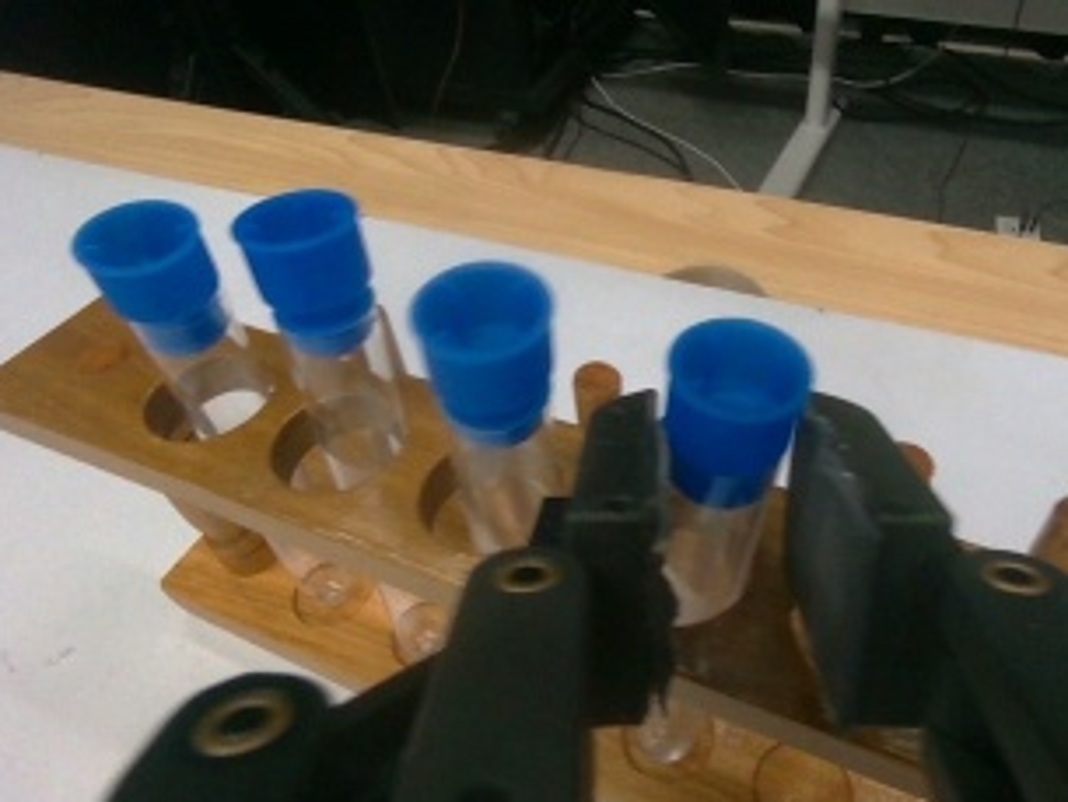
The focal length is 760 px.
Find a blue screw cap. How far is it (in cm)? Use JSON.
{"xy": [299, 236], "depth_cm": 10.5}
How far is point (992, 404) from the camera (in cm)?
24.5
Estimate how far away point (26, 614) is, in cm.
20.6
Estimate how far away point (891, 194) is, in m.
1.454
